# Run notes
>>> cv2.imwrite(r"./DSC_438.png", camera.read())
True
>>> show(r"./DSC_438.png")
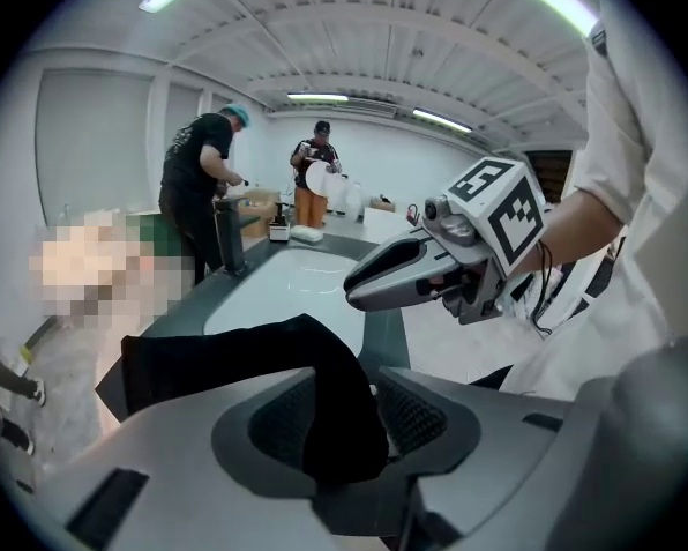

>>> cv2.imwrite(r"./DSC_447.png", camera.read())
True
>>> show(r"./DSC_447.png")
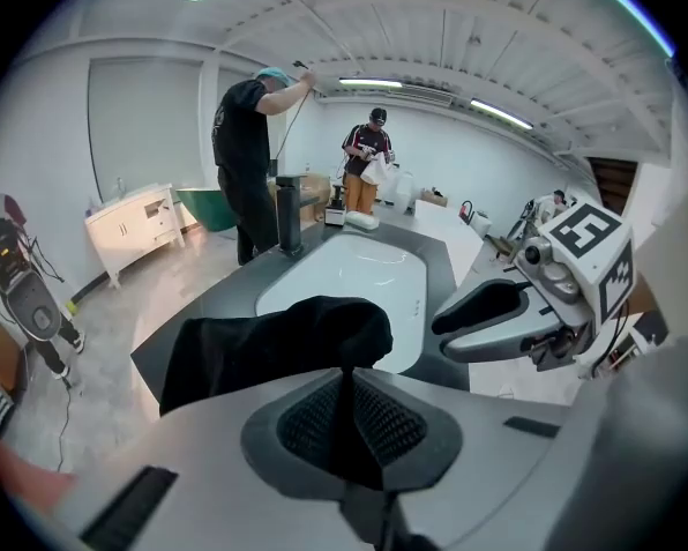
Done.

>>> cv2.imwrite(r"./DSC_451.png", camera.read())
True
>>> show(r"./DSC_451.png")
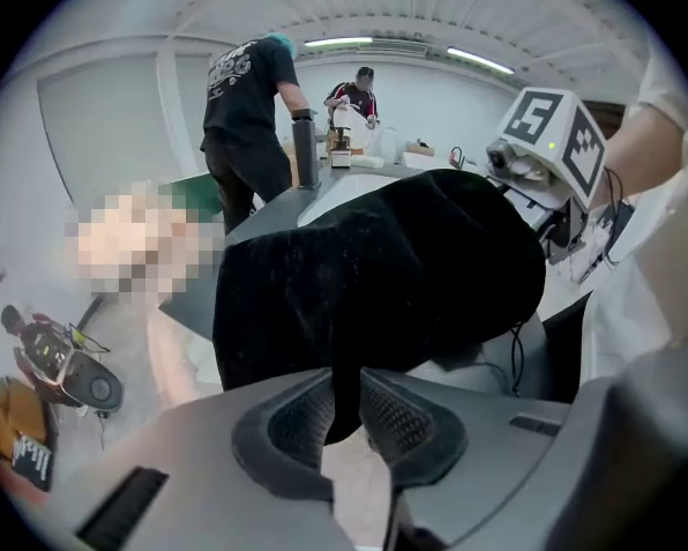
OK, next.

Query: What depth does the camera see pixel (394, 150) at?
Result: About 3.39 m.
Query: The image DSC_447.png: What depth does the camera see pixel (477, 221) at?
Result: About 3.42 m.
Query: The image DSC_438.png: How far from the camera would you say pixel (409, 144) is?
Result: About 3.55 m.
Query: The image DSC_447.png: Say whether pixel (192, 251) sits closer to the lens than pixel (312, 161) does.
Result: Yep.
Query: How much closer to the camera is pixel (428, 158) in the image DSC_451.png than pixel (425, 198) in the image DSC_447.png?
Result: 1.27 m.
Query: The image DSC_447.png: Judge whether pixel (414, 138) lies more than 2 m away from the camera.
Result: Yep.
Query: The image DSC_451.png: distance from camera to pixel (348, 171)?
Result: About 0.54 m.
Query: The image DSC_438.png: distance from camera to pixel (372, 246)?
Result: About 0.72 m.
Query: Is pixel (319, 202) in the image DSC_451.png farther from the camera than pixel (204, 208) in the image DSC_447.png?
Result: Nope.
